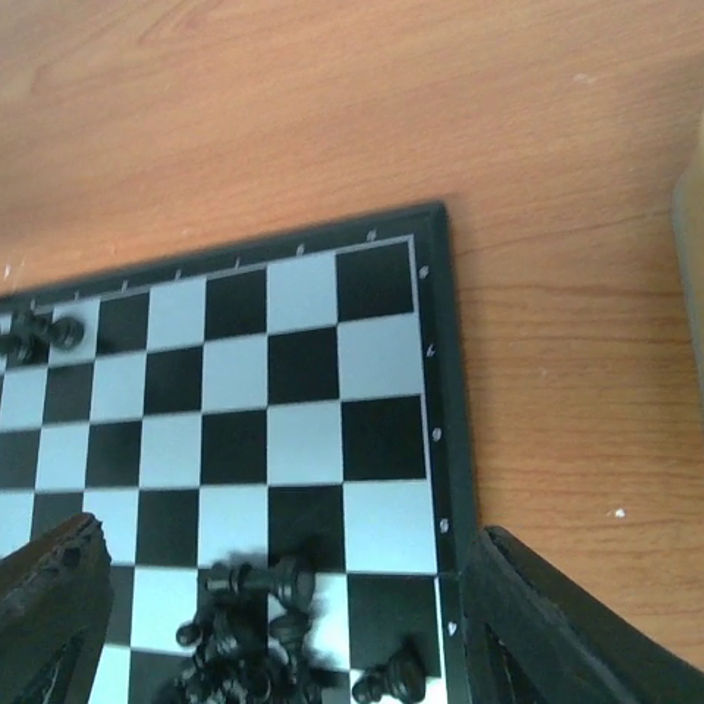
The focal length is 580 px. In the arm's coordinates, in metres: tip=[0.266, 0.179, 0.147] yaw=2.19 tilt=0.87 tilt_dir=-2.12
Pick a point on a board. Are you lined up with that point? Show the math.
Board: at (257, 402)
Where the gripper would land if lowered straight down: (437, 533)
Offset right in the image ~ -0.071 m
Offset up in the image ~ 0.052 m
Image right, in the arm's axes = (cos(yaw), sin(yaw)) = (cos(2.19), sin(2.19)) = (-0.580, 0.814)
Image up, in the arm's axes = (-sin(yaw), cos(yaw)) = (-0.814, -0.580)
Move = offset right * image right + offset up * image up = -0.071 * (-0.580, 0.814) + 0.052 * (-0.814, -0.580) = (-0.001, -0.088) m
Target = tip + move = (0.266, 0.179) + (-0.001, -0.088) = (0.265, 0.091) m
Distance to move = sqrt((-0.001)**2 + (-0.088)**2) = 0.088 m
Lined up (within 0.02 m)? 0.088 >= 0.02, so no
